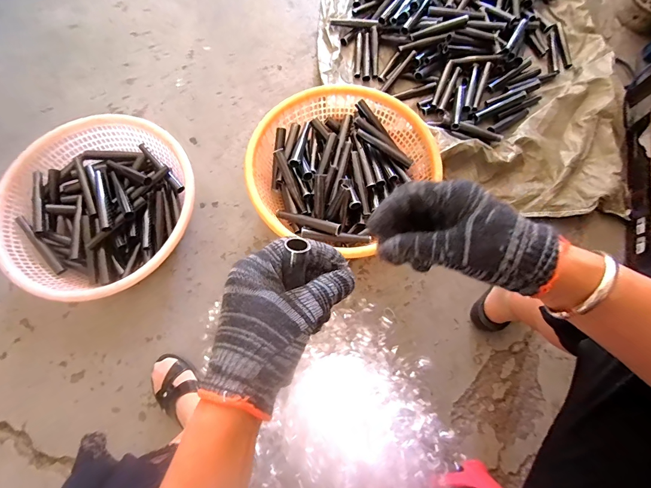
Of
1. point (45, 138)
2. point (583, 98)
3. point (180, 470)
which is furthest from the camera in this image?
point (583, 98)

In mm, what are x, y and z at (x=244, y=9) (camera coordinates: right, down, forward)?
(-254, -726, 996)

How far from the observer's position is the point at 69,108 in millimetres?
823

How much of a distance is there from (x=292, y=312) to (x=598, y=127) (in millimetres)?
998

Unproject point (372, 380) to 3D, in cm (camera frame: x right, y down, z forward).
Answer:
(7.9, 23.5, 59.4)

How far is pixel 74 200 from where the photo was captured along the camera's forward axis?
0.72m

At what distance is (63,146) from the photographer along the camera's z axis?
2.365 ft

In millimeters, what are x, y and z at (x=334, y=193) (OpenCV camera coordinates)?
(16, -111, 728)

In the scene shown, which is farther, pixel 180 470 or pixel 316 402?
pixel 316 402

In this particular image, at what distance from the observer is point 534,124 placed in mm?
883

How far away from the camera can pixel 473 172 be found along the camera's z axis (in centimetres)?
83.5

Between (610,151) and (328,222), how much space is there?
74.1 centimetres

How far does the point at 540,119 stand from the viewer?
2.888 ft

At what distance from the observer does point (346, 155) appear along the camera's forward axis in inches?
29.14

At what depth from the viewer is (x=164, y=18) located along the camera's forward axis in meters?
0.96

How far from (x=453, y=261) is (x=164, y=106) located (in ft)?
2.93

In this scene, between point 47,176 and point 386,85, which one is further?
point 386,85

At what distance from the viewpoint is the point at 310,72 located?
3.026 feet

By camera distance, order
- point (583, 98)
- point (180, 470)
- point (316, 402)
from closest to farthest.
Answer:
point (180, 470) < point (316, 402) < point (583, 98)

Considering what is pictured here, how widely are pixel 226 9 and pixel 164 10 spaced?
188mm

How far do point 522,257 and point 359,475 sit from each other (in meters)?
0.39

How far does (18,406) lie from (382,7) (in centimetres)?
128.4
